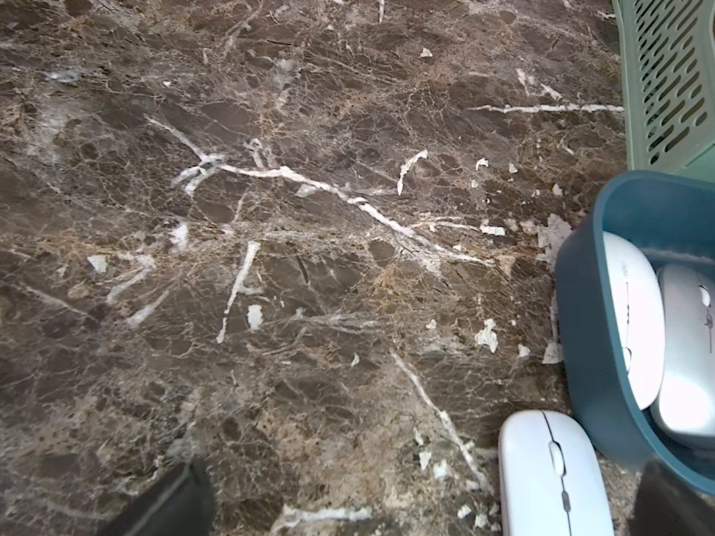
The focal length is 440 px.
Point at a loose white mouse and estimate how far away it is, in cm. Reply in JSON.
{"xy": [553, 524], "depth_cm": 21.1}
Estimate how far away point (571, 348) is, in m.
0.258
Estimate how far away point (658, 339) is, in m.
0.263
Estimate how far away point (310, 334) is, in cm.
24.2
